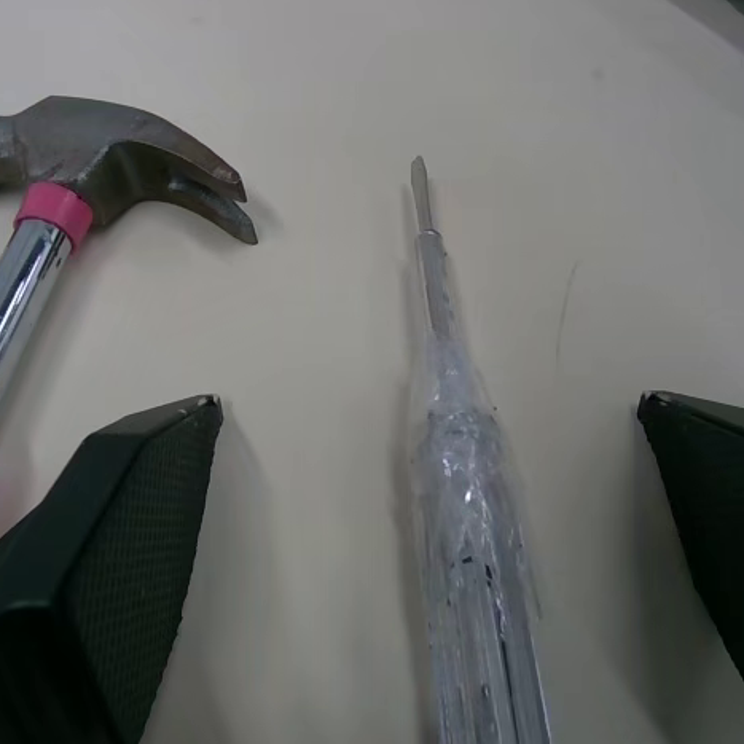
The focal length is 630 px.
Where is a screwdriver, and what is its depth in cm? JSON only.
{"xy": [469, 537], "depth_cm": 8.0}
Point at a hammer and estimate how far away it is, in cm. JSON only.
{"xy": [90, 158], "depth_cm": 11.5}
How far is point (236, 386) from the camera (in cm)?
10.6
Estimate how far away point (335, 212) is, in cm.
12.5
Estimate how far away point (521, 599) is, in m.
0.08
